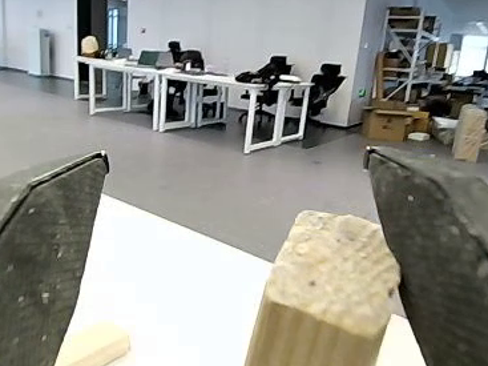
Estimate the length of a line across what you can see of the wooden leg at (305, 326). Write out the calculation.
True size ≈ 2.3 cm
Opposite edges: (258, 314), (380, 347)
Apparent size = √((380 − 258)² + (347 − 314)²) = 126 px
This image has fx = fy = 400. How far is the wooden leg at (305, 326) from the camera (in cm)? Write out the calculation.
Distance = focal length × true size ÷ apparent size = 400 × 2.3 ÷ 126 = 7.3 cm
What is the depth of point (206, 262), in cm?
52.0
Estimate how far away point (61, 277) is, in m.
0.076
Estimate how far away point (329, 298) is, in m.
0.076
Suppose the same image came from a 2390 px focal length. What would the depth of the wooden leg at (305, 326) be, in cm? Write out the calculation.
Distance = focal length × true size ÷ apparent size = 2390 × 2.3 ÷ 126 = 43.6 cm
